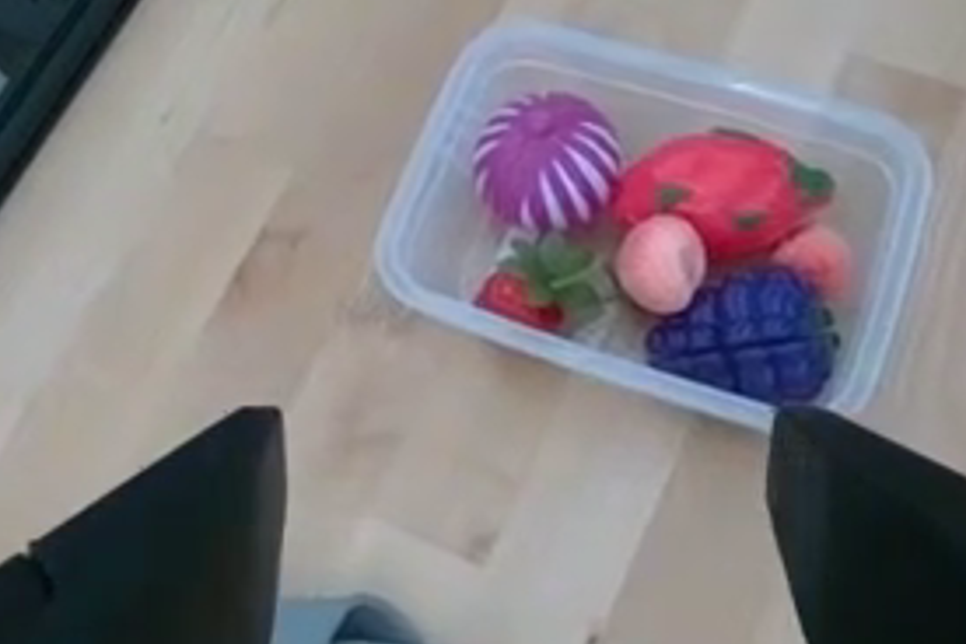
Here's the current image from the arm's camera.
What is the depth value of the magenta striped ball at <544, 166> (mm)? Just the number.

413

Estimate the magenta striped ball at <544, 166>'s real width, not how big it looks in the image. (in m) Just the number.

0.052

